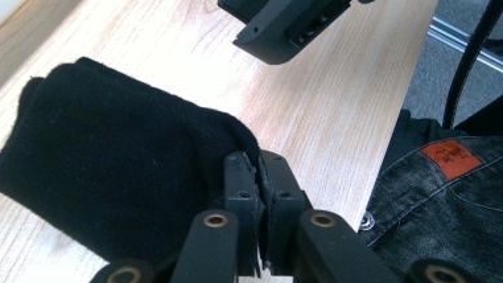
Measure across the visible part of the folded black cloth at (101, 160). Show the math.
Actual size ≈ 6.7 cm
Endpoints: (14, 126), (207, 203)
Apparent size = √((207 - 14)² + (203 - 126)²) = 208 px
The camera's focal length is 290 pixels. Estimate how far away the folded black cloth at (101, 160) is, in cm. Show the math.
Distance from the camera = focal length × actual size / apparent size = 290 × 6.7 / 208 = 9.3 cm
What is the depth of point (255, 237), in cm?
7.9
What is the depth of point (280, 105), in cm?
16.6
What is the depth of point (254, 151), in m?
0.102
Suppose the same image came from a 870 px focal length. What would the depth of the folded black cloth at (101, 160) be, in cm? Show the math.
Distance from the camera = focal length × actual size / apparent size = 870 × 6.7 / 208 = 28.0 cm
